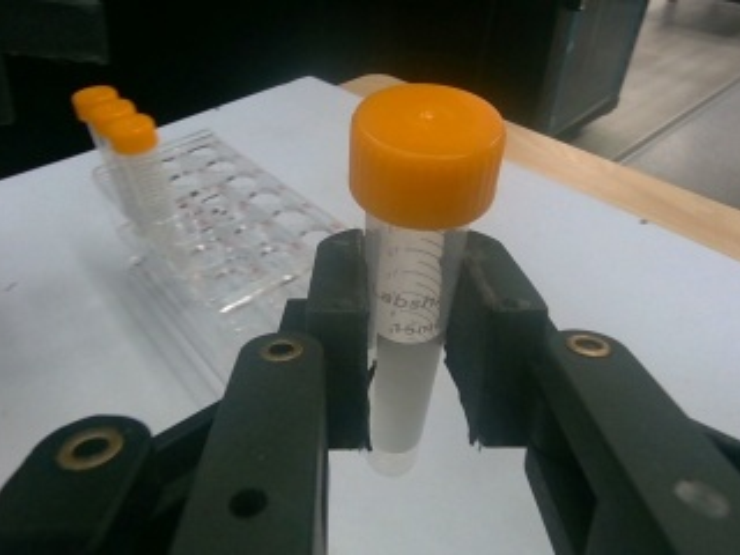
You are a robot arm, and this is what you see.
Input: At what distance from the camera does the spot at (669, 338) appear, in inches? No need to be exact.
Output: 11 inches
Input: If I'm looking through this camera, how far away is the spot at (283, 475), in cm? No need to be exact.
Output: 5 centimetres
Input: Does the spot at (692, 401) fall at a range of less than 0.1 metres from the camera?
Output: No
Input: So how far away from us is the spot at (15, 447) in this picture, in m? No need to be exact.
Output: 0.24 metres
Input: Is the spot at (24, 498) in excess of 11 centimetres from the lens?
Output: No
